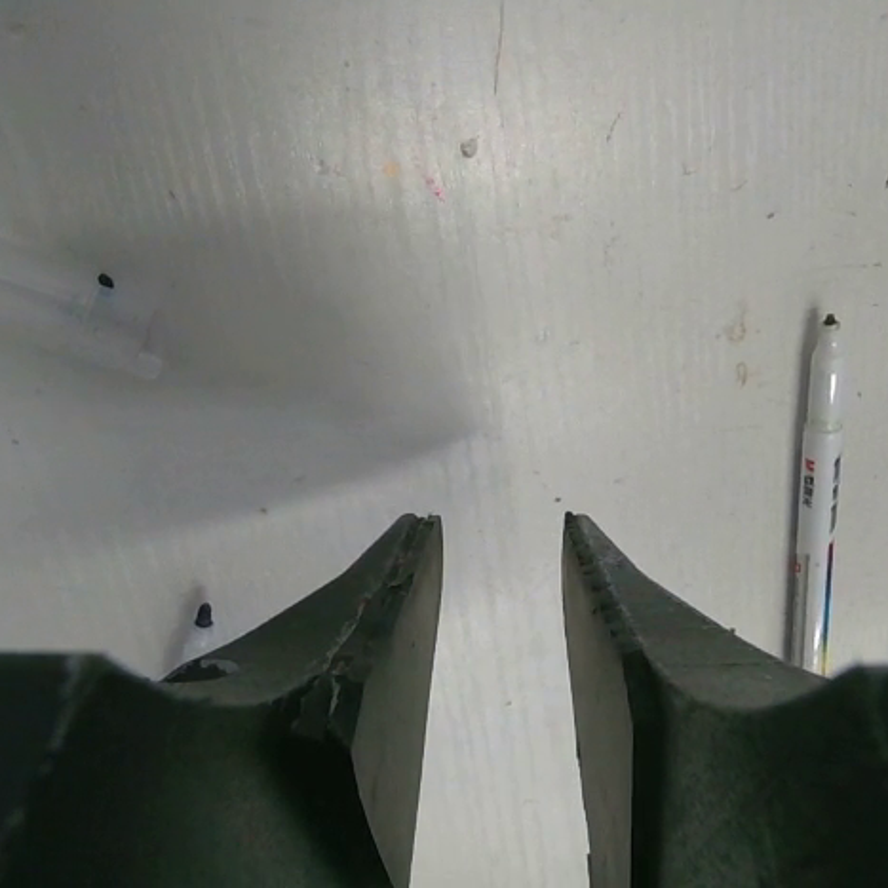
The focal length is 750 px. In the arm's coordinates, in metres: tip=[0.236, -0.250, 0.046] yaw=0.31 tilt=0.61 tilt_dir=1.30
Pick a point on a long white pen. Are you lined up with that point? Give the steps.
Long white pen: pixel (826, 430)
Spot straight below the gripper: (454, 470)
Offset right in the image ≈ 0.102 m
Offset up in the image ≈ 0.000 m
Image right, in the arm's axes = (cos(yaw), sin(yaw)) = (cos(0.31), sin(0.31)) = (0.952, 0.305)
Image up, in the arm's axes = (-sin(yaw), cos(yaw)) = (-0.305, 0.952)
Move = offset right × image right + offset up × image up = 0.102 × (0.952, 0.305) + 0.000 × (-0.305, 0.952) = (0.097, 0.031) m
New position = tip + move = (0.236, -0.250) + (0.097, 0.031) = (0.333, -0.219) m
Distance to move = √(0.097² + 0.031²) = 0.102 m
Lined up (within 0.02 m)? 0.102 ≥ 0.02, so no
